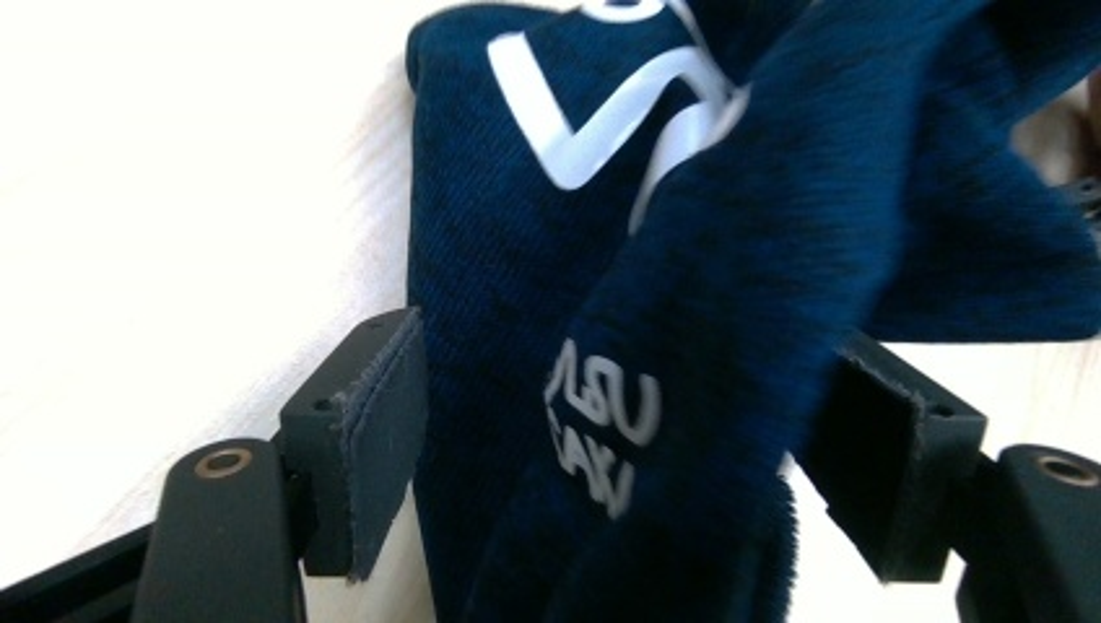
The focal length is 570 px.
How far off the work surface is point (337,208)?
around 0.0 in

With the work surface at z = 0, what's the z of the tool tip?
around 2.2 in

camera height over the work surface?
around 6.4 in

